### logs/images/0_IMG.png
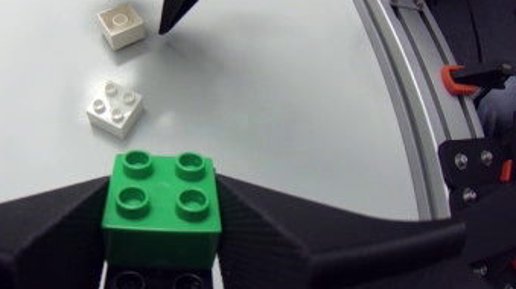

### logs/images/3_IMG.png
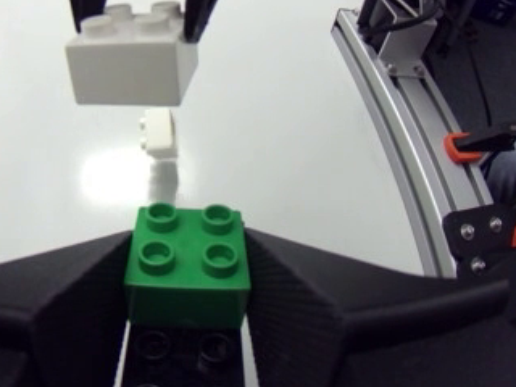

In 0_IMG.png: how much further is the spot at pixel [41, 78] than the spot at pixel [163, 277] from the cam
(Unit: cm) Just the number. 14.5
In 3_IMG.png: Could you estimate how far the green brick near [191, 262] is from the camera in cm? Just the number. 9.5
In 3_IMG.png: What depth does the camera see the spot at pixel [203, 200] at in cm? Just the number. 28.5
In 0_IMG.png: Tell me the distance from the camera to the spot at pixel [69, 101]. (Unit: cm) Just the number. 24.1
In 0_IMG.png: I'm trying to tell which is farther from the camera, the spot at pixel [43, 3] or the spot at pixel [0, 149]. spot at pixel [43, 3]
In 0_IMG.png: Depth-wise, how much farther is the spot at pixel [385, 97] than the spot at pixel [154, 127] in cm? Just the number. 6.8
